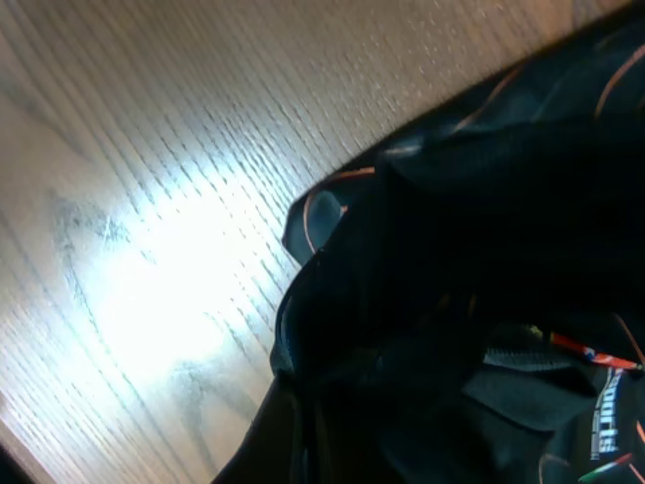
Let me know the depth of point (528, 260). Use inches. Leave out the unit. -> 7.2
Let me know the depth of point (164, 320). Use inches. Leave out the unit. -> 8.9
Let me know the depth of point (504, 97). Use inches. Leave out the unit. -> 6.3
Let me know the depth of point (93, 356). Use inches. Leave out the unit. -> 9.6
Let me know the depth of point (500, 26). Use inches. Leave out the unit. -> 6.2
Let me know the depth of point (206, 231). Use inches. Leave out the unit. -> 8.1
